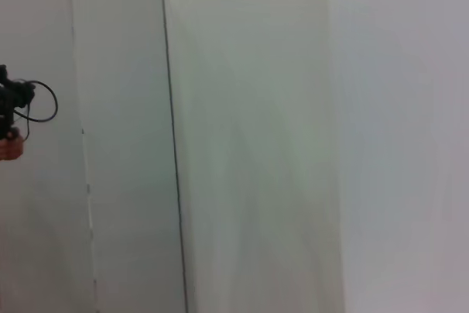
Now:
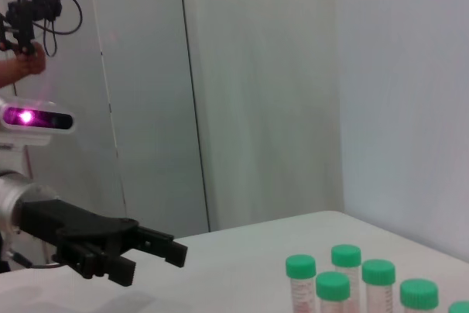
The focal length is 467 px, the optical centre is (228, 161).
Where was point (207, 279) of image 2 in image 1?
out of view
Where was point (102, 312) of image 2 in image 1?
out of view
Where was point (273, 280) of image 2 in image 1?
out of view
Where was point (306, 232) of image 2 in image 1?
out of view
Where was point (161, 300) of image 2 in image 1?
out of view
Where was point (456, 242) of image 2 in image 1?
out of view
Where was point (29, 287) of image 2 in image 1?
out of view
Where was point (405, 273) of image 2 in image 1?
out of view
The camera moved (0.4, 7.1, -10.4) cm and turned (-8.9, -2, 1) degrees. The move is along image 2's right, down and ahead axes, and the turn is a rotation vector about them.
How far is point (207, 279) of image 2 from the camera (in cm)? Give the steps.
Same point in image 1: out of view, so can't triangulate
Estimated depth ≈ 62.9 cm
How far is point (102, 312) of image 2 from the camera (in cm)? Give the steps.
Same point in image 1: out of view, so can't triangulate
Estimated depth ≈ 55.6 cm
